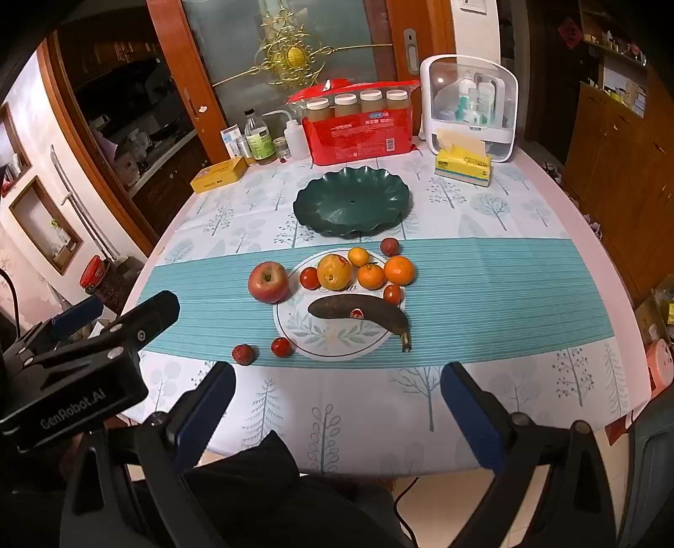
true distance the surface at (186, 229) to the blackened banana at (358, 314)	0.57 m
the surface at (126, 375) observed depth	0.06 m
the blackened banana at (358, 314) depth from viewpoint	0.35 m
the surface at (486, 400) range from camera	0.08 m
